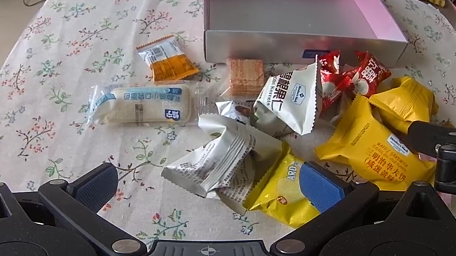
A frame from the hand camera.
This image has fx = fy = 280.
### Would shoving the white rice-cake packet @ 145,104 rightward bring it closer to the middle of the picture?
Yes.

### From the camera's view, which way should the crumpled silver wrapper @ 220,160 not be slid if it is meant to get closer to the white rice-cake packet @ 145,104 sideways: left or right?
Right.

